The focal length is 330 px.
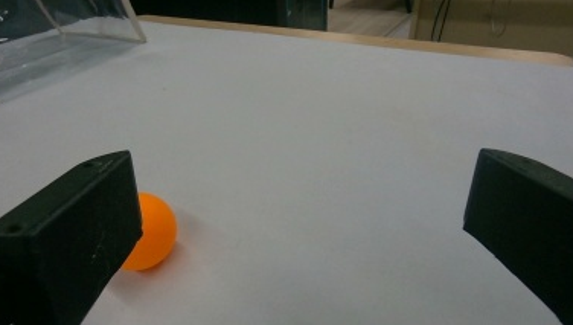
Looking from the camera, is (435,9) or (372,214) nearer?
(372,214)

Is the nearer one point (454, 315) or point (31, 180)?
point (454, 315)

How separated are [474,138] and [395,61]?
0.516 ft

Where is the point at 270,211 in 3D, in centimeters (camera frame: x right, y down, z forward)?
(-1.0, 3.0, 20.1)

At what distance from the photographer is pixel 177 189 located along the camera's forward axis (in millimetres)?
223

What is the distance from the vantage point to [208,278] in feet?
0.545

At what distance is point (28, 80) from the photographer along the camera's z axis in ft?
1.350

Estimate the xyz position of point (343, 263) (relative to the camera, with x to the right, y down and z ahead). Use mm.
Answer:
(29, 51, 168)

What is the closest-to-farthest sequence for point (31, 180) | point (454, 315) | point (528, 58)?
point (454, 315) → point (31, 180) → point (528, 58)

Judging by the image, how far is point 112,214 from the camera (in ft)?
0.246

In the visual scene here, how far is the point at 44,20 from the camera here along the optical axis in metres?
0.545

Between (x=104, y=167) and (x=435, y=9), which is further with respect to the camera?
(x=435, y=9)

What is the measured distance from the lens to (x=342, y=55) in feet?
1.307

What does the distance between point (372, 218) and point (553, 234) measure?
125mm

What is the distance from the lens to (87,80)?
39.8cm

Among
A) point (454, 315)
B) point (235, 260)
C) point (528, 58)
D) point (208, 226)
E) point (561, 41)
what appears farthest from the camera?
point (561, 41)

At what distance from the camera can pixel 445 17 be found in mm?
1368

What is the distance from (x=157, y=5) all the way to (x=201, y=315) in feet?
4.249

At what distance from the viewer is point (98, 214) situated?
7.0 centimetres

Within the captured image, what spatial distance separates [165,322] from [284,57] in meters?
0.336

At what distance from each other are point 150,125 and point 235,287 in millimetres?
191

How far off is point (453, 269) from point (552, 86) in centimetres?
23.9

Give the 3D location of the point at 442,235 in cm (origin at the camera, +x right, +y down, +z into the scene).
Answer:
(8.3, 3.9, 17.7)
